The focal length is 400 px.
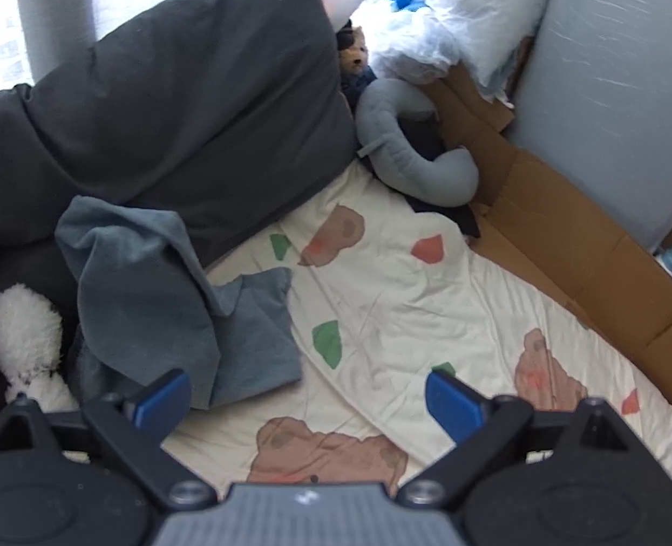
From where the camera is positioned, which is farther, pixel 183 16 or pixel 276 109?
pixel 276 109

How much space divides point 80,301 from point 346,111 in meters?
0.505

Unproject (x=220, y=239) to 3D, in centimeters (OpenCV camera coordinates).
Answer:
(-18.3, -5.4, 62.0)

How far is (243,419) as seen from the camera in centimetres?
52.4

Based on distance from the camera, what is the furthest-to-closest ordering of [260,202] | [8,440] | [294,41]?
1. [260,202]
2. [294,41]
3. [8,440]

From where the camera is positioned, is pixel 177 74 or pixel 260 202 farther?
pixel 260 202

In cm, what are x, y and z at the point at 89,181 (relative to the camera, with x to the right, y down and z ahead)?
(-30.2, -11.5, 42.2)

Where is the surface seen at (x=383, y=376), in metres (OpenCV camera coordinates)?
(0.074, 0.158, 0.604)

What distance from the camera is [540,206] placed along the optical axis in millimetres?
734

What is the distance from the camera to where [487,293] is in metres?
0.709

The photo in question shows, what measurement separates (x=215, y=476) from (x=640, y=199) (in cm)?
84.8

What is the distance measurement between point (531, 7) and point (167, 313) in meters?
0.745

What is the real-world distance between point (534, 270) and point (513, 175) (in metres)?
0.218

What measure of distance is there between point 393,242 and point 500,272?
0.235 meters

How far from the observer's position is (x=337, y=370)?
1.930 ft

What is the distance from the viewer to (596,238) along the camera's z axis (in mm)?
668

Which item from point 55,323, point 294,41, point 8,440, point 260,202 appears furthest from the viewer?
point 260,202

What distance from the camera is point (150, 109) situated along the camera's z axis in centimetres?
42.7

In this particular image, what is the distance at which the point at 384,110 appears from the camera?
68.3 centimetres

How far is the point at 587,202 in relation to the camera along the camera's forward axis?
2.135ft

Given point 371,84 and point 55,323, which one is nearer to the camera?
point 55,323

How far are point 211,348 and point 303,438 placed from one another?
0.182m

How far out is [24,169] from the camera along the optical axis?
1.124ft
